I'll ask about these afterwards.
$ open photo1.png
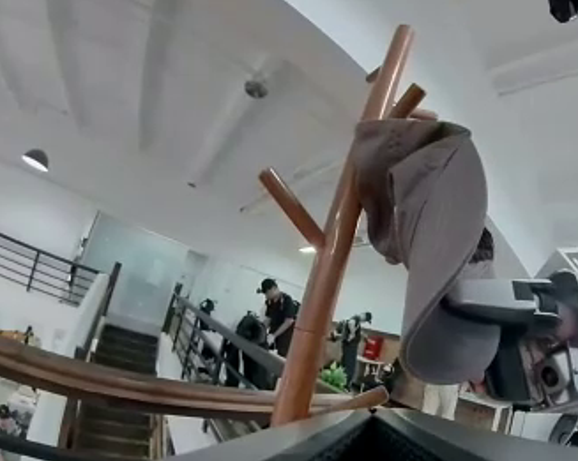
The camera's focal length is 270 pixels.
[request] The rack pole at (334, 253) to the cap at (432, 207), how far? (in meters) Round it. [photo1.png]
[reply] Straight line: 0.1 m.
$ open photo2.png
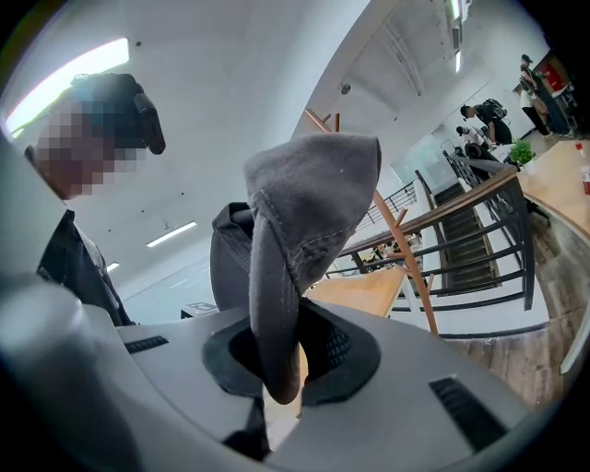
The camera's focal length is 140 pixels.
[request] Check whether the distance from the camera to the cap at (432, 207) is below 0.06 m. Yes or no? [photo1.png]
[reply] No
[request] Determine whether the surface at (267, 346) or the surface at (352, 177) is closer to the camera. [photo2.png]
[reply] It looks like the surface at (267, 346) is nearer.
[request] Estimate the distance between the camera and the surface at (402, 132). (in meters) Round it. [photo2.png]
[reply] 3.3 m, roughly.
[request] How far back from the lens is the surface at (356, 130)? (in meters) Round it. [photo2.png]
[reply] Roughly 3.2 m from the viewpoint.
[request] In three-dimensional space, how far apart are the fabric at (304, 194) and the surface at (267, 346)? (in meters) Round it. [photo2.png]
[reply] Somewhere around 0.1 m.
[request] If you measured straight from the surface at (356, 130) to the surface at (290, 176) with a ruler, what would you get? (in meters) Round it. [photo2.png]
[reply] About 4.6 m apart.
